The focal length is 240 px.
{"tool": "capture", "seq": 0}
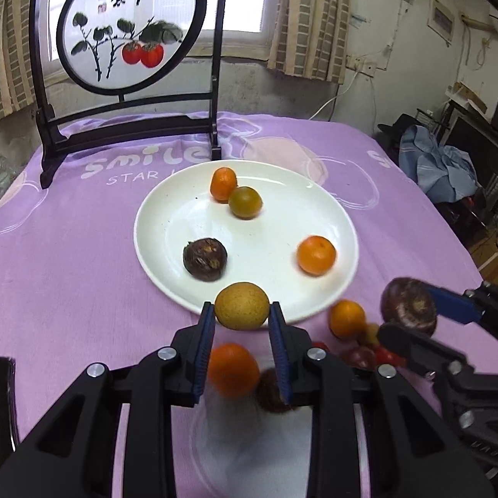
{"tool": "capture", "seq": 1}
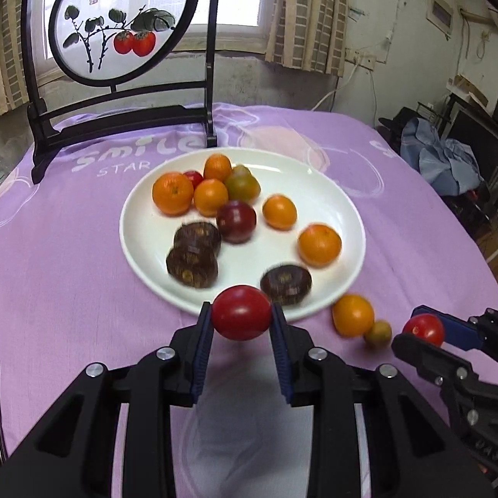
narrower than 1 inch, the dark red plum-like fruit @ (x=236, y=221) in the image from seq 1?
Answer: No
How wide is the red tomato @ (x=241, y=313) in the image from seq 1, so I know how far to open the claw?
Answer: About 1.1 inches
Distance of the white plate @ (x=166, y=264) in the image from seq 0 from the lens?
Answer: About 9.3 inches
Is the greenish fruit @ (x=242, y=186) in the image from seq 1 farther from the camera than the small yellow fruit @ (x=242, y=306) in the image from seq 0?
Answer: Yes
